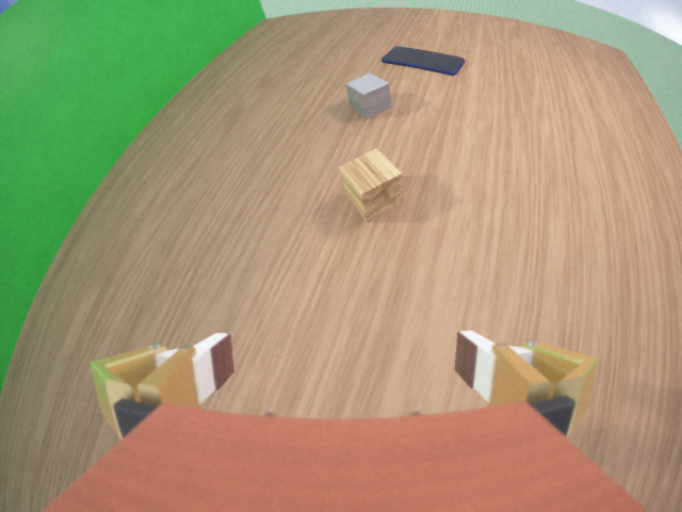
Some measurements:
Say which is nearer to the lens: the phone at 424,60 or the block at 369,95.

The block

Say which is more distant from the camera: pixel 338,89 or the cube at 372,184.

Pixel 338,89

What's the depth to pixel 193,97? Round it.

Approx. 61 centimeters

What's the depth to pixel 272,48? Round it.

Approx. 65 centimeters

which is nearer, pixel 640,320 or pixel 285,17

Pixel 640,320

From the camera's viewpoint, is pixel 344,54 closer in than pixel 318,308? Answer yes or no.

No

